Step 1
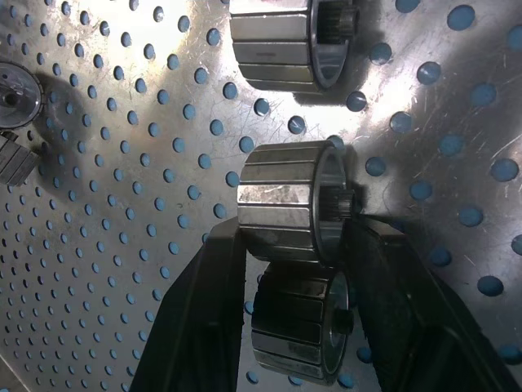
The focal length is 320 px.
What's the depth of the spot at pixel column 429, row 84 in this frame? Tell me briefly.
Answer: Maybe 4 in.
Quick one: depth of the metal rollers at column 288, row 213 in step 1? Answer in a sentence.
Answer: Its depth is about 3 in.
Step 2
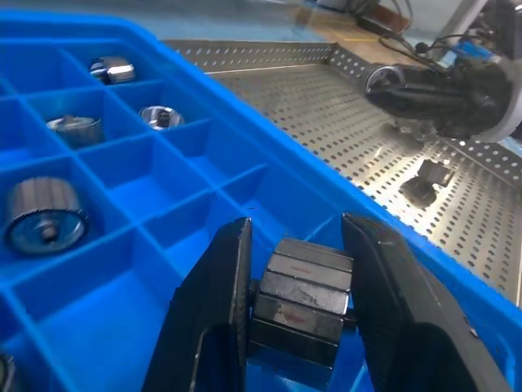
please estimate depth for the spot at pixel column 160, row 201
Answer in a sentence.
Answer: The camera is 8 in from the spot at pixel column 160, row 201.
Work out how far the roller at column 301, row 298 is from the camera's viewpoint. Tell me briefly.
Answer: Around 3 in.
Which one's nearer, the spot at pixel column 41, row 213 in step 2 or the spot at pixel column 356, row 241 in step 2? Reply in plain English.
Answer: The spot at pixel column 356, row 241 in step 2, it seems.
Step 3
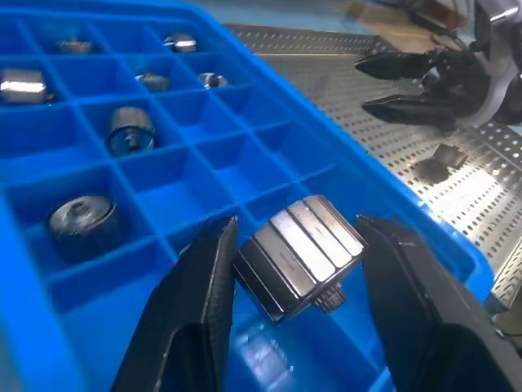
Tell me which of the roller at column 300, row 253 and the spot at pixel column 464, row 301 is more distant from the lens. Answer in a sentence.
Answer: The roller at column 300, row 253 is the more distant one.
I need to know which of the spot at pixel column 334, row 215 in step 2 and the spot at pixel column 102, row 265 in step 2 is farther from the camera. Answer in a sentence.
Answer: It's the spot at pixel column 334, row 215 in step 2.
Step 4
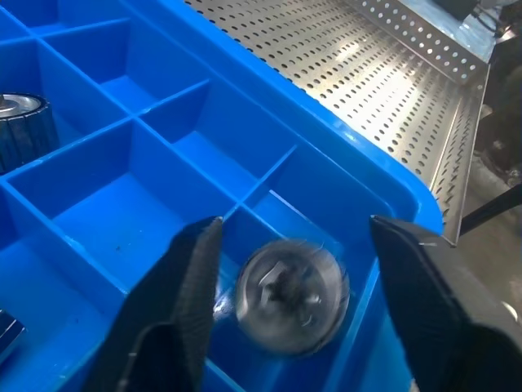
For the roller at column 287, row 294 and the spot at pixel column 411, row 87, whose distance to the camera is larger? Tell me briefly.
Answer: Farther: the spot at pixel column 411, row 87
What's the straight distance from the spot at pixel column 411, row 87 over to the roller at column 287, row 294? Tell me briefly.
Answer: Looks like 16 in.
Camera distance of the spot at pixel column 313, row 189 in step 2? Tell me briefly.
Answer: Roughly 8 in.
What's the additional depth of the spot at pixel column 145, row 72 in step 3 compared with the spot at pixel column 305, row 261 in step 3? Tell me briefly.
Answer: By about 7 in.
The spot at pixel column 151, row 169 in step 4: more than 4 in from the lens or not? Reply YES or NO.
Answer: YES
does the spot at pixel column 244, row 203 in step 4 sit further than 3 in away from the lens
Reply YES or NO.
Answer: YES
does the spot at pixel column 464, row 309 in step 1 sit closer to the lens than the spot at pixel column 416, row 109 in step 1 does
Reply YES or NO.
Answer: YES
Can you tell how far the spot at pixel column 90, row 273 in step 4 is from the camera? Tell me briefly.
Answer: Looks like 4 in.
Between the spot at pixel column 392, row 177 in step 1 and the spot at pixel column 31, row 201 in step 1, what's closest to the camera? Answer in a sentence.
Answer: The spot at pixel column 392, row 177 in step 1 sits closer.
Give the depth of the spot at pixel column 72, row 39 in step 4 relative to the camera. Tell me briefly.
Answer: Approximately 6 in.
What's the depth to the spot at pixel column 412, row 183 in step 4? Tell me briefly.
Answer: About 6 in from the camera.
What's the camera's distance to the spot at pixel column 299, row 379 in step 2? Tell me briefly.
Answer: Roughly 3 in from the viewpoint.
